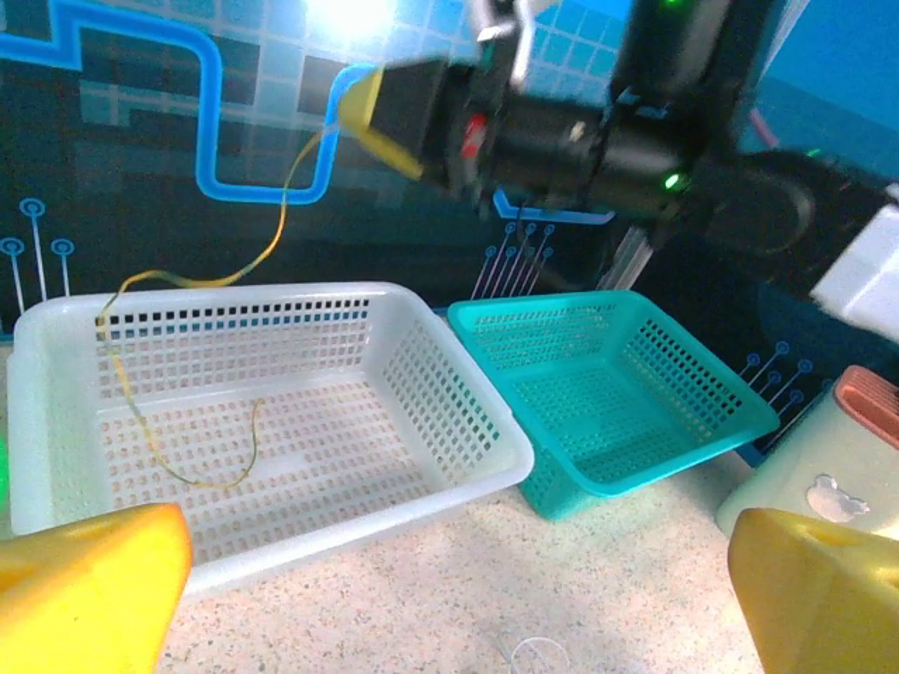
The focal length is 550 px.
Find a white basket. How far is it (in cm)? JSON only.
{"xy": [385, 428], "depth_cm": 55.9}
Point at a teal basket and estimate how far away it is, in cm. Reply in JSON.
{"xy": [620, 399], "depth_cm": 73.7}
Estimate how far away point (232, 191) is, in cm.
54.1
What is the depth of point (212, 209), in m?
0.543
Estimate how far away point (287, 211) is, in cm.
58.3
